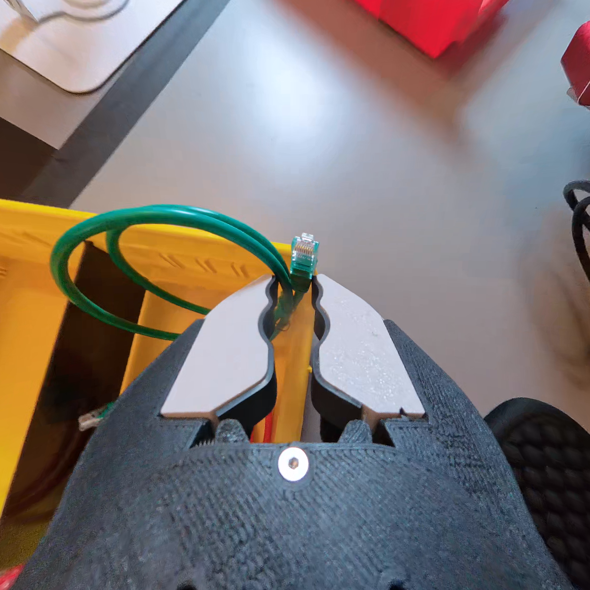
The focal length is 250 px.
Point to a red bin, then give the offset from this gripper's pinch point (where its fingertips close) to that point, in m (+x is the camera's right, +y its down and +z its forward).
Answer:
(424, 22), offset (0.134, -0.272, 0.111)

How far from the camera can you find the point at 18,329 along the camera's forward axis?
8.50 inches

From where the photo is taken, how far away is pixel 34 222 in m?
0.14

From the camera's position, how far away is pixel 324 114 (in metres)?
0.27

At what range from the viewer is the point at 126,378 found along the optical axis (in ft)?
0.69

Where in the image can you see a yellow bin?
[191, 258]

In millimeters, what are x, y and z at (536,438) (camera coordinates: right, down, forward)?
(195, 116, 200)

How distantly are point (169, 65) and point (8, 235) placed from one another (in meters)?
0.24

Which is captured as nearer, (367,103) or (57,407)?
(57,407)

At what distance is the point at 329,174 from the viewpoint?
25.4cm

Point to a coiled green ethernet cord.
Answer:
(127, 220)

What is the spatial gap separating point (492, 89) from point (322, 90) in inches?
7.52

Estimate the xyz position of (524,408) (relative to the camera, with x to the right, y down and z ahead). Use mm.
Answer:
(193, 96, 208)

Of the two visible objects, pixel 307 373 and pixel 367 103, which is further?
pixel 367 103

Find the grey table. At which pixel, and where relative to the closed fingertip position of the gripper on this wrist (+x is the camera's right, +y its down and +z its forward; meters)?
[351, 159], offset (0.059, -0.131, 0.113)

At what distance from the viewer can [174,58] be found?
0.881 feet

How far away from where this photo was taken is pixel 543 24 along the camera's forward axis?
0.29m

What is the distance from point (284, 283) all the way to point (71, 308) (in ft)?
0.43

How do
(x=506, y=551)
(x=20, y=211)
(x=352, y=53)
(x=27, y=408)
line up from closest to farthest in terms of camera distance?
(x=506, y=551) → (x=20, y=211) → (x=27, y=408) → (x=352, y=53)

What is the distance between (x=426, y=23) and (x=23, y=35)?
42.2 cm

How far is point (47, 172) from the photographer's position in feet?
0.80
